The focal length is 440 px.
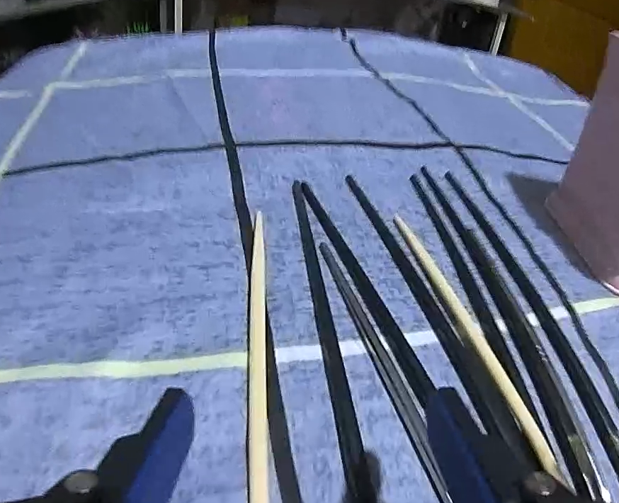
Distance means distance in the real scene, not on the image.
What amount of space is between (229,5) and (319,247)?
4.541ft

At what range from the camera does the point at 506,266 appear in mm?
226

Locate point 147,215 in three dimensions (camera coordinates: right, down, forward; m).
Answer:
(-0.086, -0.020, 0.221)

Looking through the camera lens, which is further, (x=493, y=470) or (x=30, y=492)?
(x=30, y=492)

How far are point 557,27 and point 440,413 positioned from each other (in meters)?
1.76

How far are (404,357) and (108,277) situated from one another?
0.14 metres

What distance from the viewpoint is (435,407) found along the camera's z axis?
0.11m

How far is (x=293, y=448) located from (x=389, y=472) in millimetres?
35

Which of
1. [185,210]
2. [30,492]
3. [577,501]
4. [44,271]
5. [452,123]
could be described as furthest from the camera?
[452,123]

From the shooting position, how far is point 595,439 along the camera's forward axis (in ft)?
0.49

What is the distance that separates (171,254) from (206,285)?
2.7 centimetres

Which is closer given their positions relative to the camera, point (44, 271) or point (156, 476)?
point (156, 476)

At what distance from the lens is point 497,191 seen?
281mm

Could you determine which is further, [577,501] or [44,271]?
[44,271]

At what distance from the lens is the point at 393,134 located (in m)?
0.32

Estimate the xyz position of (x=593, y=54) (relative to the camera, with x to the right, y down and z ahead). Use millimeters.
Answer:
(1186, -851, 1414)

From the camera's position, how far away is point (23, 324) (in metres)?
0.16

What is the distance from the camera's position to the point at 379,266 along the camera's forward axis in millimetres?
215

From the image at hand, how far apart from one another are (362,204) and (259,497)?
6.72 inches

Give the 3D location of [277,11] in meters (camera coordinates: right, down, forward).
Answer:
(-0.108, -0.838, 1.354)

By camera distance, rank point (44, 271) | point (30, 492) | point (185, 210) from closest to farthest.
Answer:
point (30, 492) < point (44, 271) < point (185, 210)

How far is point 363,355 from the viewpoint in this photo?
0.17 m

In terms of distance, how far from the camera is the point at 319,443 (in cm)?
14.4
